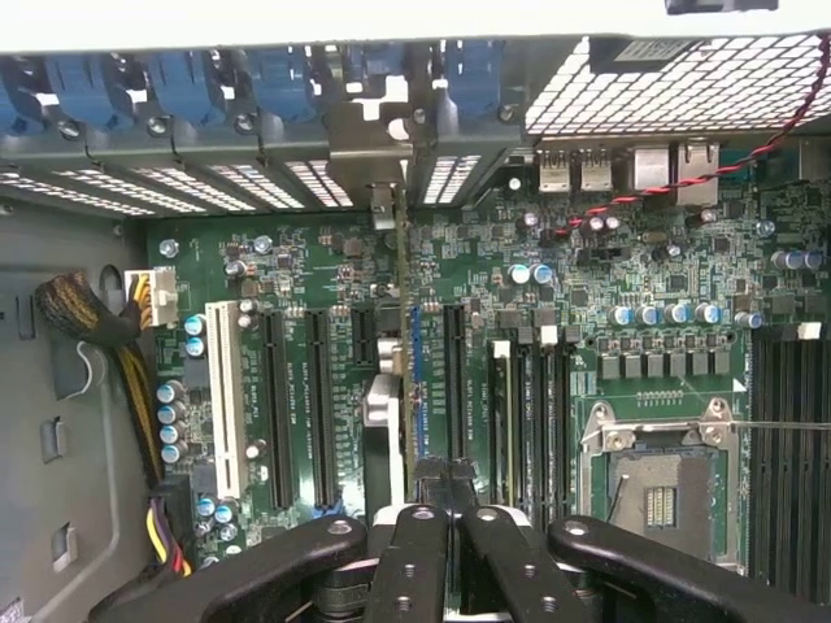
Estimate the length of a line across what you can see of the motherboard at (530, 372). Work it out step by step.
Physical size ≈ 27.4 cm
Endpoints: (159, 372), (753, 372)
Apparent size = 753 - 159 = 594 px
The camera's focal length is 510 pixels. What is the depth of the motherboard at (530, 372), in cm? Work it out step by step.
Depth = focal length * physical size / apparent size = 510 * 27.4 / 594 = 23.5 cm
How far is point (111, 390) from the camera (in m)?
0.206
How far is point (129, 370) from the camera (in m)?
0.209
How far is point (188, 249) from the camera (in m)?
0.226
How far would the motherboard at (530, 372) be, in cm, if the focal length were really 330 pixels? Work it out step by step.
Depth = focal length * physical size / apparent size = 330 * 27.4 / 594 = 15.2 cm
